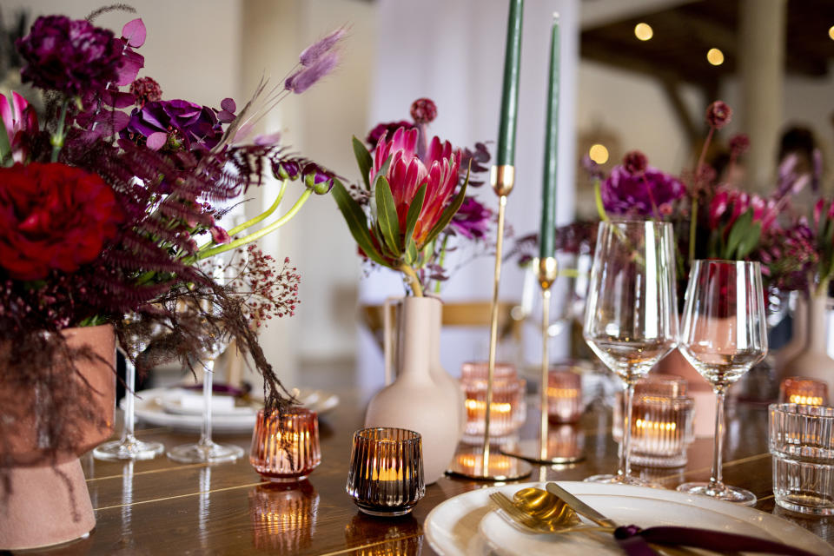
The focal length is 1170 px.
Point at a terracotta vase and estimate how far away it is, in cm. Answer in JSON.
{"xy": [420, 389], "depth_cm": 105.1}
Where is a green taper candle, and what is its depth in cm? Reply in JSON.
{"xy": [551, 150], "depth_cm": 117.2}
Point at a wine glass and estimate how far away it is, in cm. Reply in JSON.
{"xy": [632, 311], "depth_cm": 105.2}
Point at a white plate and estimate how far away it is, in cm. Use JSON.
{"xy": [219, 421], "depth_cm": 126.0}
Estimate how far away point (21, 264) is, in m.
0.811
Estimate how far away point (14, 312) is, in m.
0.834
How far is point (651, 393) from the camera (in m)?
1.211
